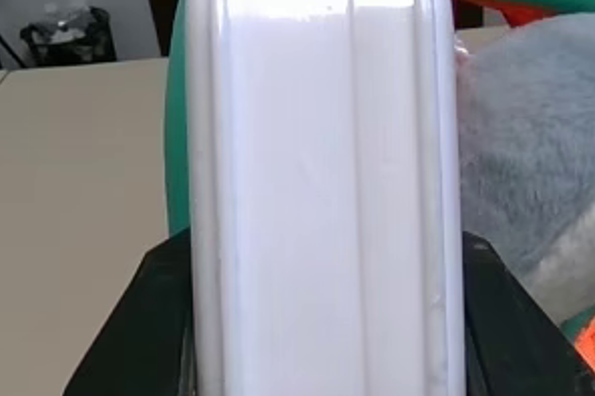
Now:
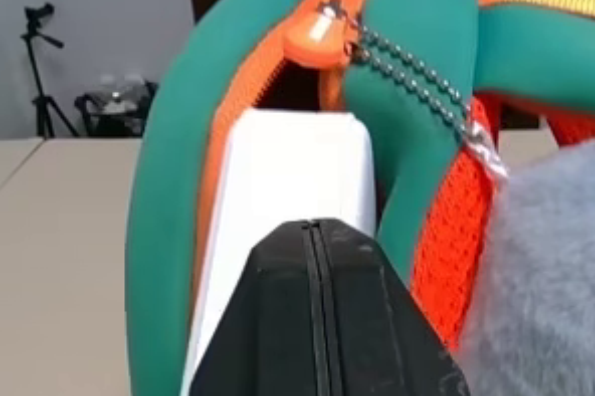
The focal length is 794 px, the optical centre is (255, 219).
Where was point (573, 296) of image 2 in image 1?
[519, 130]
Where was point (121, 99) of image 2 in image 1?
[68, 27]
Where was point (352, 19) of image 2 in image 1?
out of view
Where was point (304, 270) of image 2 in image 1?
moved
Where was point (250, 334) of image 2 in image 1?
on the gripper
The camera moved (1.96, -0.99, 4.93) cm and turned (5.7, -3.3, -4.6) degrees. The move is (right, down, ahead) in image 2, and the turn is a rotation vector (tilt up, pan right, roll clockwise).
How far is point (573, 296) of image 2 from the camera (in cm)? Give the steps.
Match in image 1: (519, 130)
Lens distortion: small
Without the rotation = (519, 130) rotated by (-5.7, 3.3, 4.6) degrees = (573, 232)
Disparity in y = 232 - 296 = -64 px
Pixels from centre = 232 - 219 = 13 px
Depth = (focal length × move down - pixels from centre × move ahead) / disparity = (794 × (-0.99) - 13 × 4.93) / (-64) = (-786.06 - 64.09) / (-64) = -850.15 / (-64) = 13.3 cm
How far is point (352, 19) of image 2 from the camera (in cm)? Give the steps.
Match in image 1: out of view, so can't triangulate
Depth ≈ 19.6 cm
